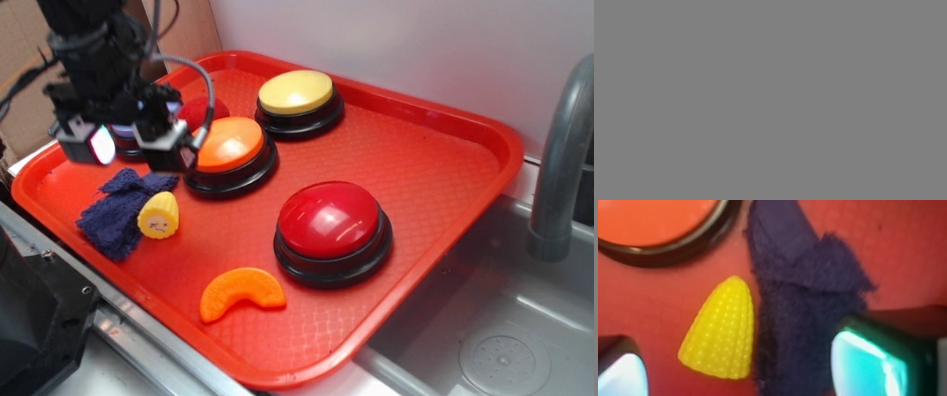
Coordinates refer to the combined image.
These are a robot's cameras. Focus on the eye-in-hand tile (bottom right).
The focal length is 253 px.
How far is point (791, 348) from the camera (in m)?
0.12
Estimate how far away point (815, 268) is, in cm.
10.6
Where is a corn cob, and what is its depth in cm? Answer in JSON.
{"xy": [720, 329], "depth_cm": 10.5}
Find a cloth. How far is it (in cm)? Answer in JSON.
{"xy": [805, 297], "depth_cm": 11.7}
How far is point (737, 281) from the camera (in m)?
0.12
